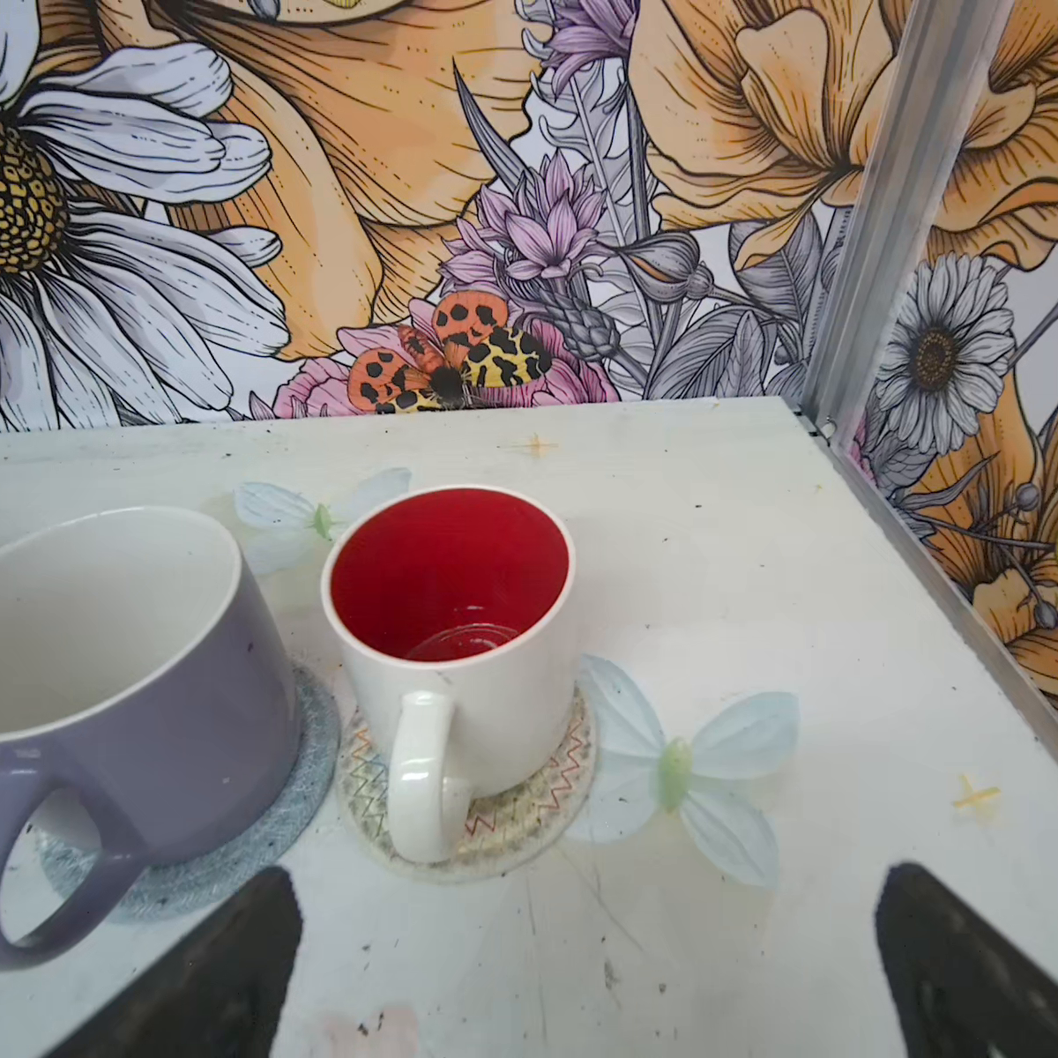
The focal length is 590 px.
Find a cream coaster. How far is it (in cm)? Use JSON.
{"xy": [514, 821], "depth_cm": 22.4}
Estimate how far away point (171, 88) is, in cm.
32.5
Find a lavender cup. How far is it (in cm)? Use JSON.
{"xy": [91, 670], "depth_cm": 21.8}
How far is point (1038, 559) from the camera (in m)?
0.337
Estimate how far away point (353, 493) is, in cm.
36.7
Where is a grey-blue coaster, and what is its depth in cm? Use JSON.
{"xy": [174, 890], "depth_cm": 20.3}
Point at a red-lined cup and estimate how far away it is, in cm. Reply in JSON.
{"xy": [450, 578], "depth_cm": 24.4}
